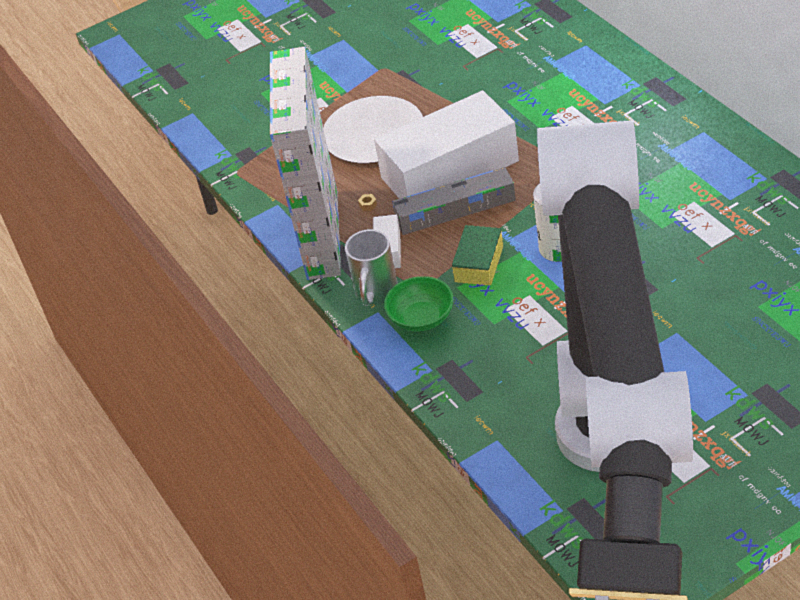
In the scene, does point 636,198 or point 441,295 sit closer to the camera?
point 636,198

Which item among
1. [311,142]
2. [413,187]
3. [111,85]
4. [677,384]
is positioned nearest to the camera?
[677,384]

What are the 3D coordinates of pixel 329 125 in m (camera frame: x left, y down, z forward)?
(0.122, -0.303, 2.660)

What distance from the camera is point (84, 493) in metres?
3.10

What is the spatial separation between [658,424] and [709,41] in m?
1.05

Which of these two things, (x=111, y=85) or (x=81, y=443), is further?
(x=111, y=85)

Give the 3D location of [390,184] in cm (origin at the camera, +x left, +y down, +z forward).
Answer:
(1.6, -19.1, 253.1)

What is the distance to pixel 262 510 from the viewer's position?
2.05 metres

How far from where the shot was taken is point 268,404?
1666mm

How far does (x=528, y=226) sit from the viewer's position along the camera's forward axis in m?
2.44

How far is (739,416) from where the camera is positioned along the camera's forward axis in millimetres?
2114

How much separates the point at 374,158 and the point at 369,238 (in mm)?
274

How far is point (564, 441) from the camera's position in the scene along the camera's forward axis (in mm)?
2083

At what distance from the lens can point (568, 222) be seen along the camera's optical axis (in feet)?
5.80

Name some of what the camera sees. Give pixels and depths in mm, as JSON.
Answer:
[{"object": "mug", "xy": [371, 266], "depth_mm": 2302}, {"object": "sponge", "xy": [477, 255], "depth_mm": 2348}]

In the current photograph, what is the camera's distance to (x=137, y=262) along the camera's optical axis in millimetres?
1964

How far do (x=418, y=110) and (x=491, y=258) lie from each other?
424 millimetres

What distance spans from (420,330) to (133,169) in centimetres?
170.7
